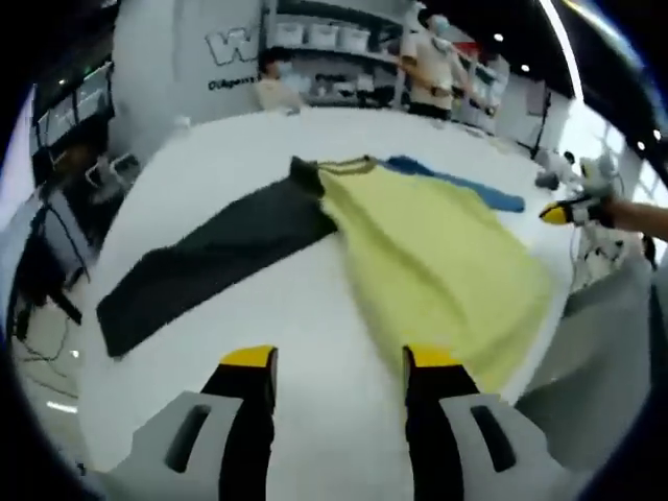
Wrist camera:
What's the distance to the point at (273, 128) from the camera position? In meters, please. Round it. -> 0.61m from the camera.
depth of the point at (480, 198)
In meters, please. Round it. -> Around 0.37m.
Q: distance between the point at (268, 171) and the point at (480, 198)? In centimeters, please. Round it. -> roughly 42cm
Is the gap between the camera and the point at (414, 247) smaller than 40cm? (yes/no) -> Yes
